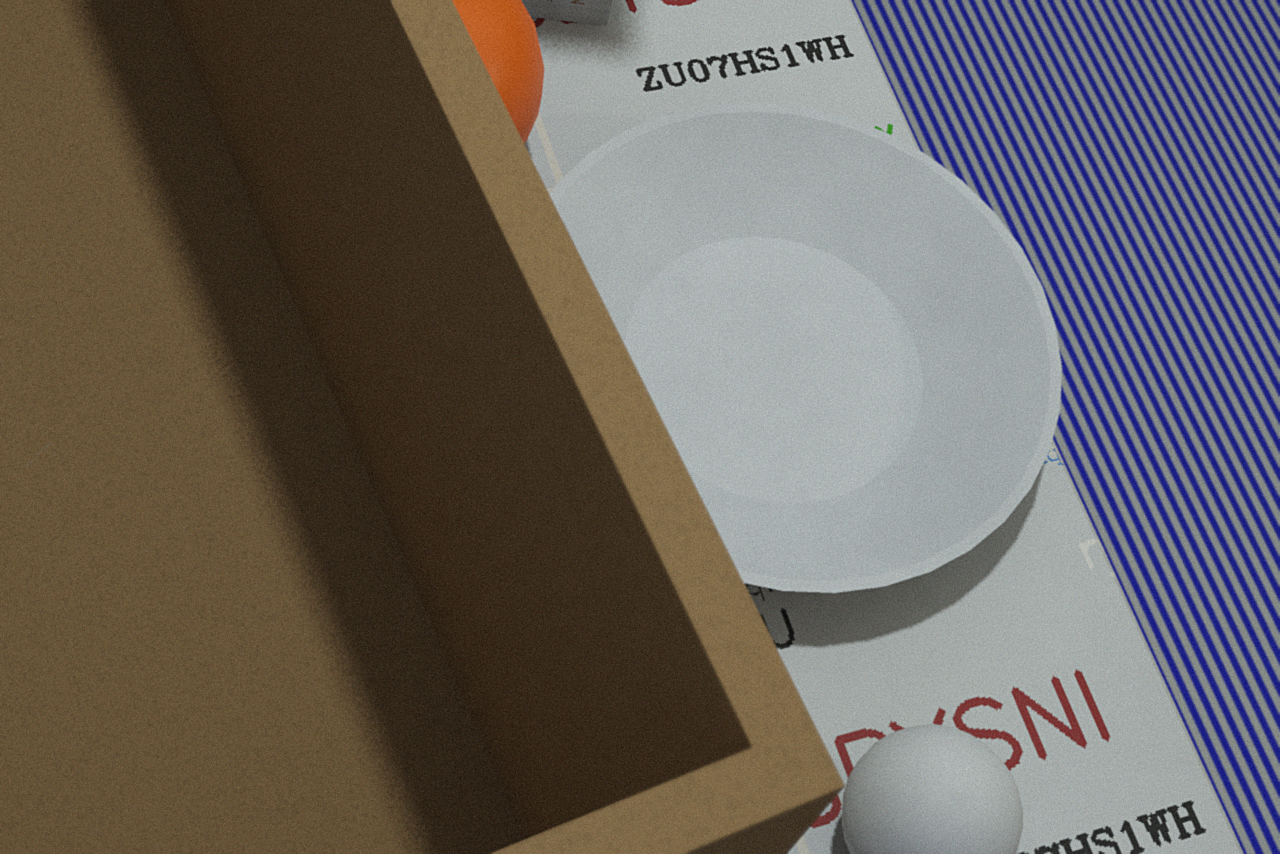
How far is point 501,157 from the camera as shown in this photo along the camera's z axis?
305 millimetres

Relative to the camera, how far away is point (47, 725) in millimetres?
419

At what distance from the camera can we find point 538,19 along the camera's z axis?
0.536 m

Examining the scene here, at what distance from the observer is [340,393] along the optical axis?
459mm

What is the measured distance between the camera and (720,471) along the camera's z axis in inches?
18.66

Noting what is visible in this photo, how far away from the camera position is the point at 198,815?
41.5 centimetres

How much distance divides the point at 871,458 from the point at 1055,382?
50mm

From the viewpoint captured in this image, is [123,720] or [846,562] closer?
[123,720]

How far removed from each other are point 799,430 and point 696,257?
0.056m

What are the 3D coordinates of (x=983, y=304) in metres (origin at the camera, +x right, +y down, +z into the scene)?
(0.089, -0.032, 0.498)

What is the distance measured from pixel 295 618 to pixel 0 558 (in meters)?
0.068

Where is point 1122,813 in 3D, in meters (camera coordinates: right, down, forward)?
(0.114, 0.092, 0.453)

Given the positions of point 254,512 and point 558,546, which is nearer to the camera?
point 558,546

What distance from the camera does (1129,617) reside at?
1.569ft

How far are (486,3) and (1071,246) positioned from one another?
132.4 cm

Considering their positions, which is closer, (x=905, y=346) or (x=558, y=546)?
(x=558, y=546)

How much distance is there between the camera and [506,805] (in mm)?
427
